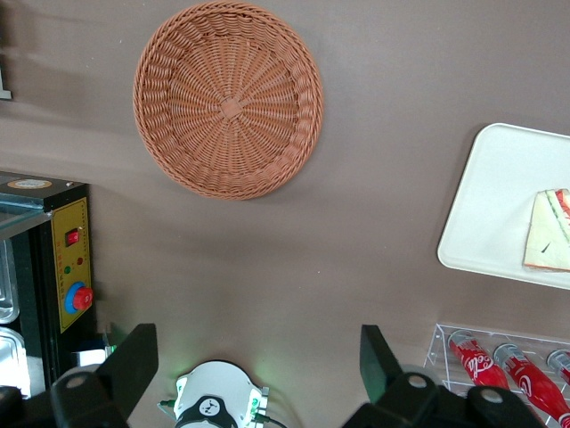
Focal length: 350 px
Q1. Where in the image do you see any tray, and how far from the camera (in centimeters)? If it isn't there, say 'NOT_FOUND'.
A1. <499, 205>, 60.8 cm

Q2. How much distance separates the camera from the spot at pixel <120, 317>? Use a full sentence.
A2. Relative to the camera, the spot at pixel <120, 317> sits at a depth of 72.1 cm.

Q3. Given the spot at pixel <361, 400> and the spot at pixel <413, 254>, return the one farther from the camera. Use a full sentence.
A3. Between the spot at pixel <361, 400> and the spot at pixel <413, 254>, the object deeper in the scene is the spot at pixel <361, 400>.

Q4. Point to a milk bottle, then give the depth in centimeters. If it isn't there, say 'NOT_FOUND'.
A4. NOT_FOUND

